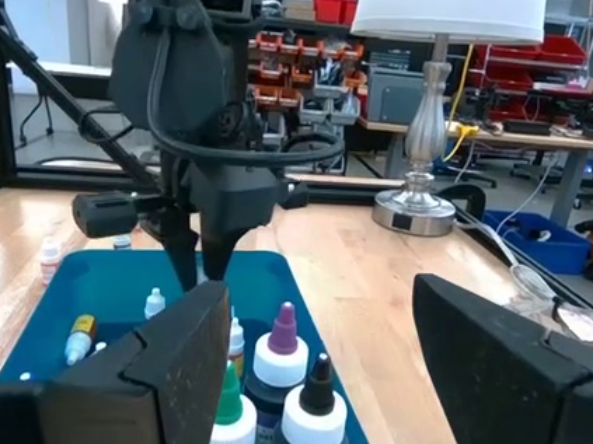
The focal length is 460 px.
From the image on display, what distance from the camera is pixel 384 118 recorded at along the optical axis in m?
2.248

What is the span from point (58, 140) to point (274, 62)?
9.087ft

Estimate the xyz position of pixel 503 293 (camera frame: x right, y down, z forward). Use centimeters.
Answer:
(23.9, 8.2, 53.5)

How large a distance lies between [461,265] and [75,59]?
4.734m

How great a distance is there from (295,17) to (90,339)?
6.624ft

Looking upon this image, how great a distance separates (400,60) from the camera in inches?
94.77

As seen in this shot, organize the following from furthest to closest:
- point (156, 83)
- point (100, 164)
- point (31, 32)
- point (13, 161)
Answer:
point (31, 32) > point (100, 164) > point (13, 161) > point (156, 83)

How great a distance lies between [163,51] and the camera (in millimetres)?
231

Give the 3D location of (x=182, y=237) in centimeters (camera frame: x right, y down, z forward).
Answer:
(-8.4, 1.1, 33.2)

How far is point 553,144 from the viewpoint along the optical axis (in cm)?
239.3

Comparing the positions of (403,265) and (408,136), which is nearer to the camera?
(403,265)

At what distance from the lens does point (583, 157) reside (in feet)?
9.300

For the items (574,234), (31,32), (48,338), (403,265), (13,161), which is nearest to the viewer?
(48,338)

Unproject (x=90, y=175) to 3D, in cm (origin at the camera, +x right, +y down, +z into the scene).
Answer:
(-34.5, -7.7, 74.4)

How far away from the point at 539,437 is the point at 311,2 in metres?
2.241

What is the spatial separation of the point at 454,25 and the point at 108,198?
44.9 centimetres

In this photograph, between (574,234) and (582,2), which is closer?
(574,234)

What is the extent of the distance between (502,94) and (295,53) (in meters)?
1.595

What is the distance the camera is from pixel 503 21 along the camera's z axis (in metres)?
0.537

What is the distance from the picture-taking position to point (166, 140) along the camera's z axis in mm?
245

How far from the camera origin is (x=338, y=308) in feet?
1.534

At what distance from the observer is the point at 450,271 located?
578 mm
